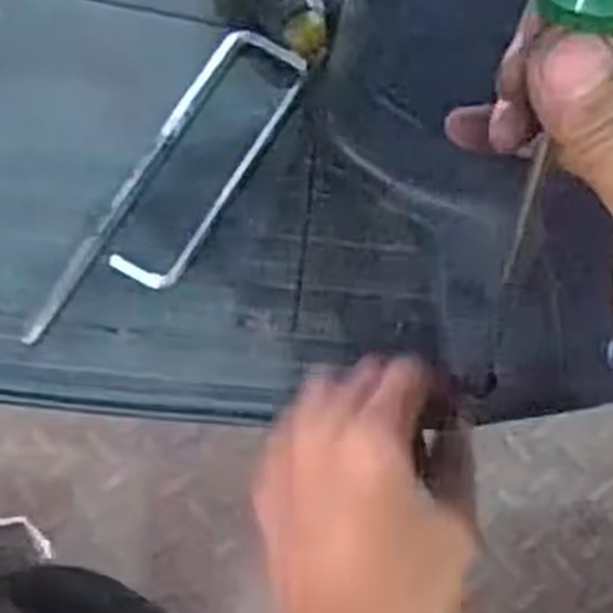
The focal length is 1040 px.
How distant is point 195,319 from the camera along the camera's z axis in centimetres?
50.7

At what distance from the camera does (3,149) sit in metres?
0.53

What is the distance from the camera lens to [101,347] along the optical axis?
495mm

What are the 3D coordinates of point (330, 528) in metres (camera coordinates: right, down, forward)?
(0.009, 0.083, 0.391)

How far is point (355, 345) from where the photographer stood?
507 mm

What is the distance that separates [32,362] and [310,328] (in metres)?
0.13

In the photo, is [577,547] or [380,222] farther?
[577,547]

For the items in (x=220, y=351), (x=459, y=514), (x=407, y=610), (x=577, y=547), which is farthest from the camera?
(x=577, y=547)

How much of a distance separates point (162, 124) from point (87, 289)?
0.10 m

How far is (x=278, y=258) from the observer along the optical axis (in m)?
0.52

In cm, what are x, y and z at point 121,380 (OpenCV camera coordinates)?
(-8.6, 3.5, 49.6)

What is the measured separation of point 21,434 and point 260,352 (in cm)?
35.9

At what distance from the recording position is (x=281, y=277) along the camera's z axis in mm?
516

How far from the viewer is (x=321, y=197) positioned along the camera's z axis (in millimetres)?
533

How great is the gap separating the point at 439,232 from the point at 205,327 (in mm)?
127

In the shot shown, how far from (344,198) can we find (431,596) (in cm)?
22.0

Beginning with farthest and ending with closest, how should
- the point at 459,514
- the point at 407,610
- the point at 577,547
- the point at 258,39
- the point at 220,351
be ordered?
1. the point at 577,547
2. the point at 258,39
3. the point at 220,351
4. the point at 459,514
5. the point at 407,610

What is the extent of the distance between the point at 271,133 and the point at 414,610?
10.27 inches

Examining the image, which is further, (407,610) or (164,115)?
(164,115)

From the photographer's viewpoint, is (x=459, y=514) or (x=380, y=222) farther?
(x=380, y=222)

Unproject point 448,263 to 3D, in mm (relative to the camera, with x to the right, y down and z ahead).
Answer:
(71, -22, 520)

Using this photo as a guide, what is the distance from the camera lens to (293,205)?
1.736 feet

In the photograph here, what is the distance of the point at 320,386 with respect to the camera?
0.44 metres
